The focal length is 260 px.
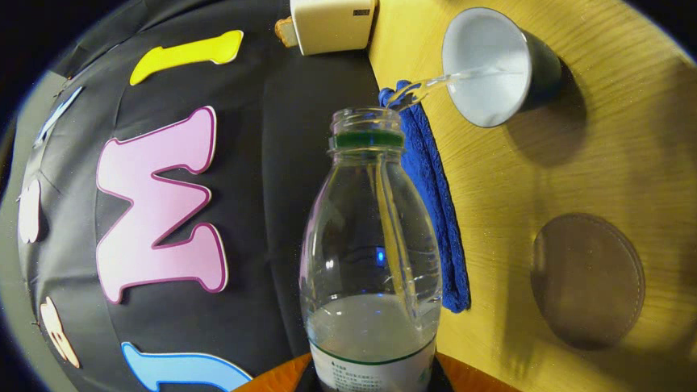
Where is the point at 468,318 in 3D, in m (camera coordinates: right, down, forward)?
(0.134, 0.152, 0.240)

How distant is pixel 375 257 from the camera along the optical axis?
0.084 m

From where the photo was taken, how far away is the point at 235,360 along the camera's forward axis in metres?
0.314

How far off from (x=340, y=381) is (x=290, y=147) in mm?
415

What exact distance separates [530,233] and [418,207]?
10.6 cm

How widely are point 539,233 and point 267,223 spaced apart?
364 millimetres

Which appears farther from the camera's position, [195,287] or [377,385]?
[195,287]

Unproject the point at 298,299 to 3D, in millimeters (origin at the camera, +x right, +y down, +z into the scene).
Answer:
(-82, 179, 371)

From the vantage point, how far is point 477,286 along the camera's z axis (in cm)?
21.9

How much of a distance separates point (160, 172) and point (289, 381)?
456 mm

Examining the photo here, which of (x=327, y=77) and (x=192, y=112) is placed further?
(x=327, y=77)

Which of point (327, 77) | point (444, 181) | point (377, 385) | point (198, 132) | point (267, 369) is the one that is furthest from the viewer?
point (327, 77)

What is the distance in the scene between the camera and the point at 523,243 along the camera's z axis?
0.149 meters

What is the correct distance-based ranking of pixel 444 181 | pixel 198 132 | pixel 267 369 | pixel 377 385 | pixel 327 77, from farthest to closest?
1. pixel 327 77
2. pixel 198 132
3. pixel 267 369
4. pixel 444 181
5. pixel 377 385

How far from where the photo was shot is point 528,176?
0.138 meters

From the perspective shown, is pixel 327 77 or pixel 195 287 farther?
pixel 327 77

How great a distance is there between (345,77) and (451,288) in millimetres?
496

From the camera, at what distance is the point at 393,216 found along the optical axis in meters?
0.089

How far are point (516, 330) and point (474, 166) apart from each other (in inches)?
6.33

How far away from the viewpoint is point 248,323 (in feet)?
1.122

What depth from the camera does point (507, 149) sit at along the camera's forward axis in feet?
0.511

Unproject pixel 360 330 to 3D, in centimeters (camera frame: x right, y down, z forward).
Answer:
(0.3, 5.3, 8.1)

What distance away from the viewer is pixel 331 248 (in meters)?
0.089
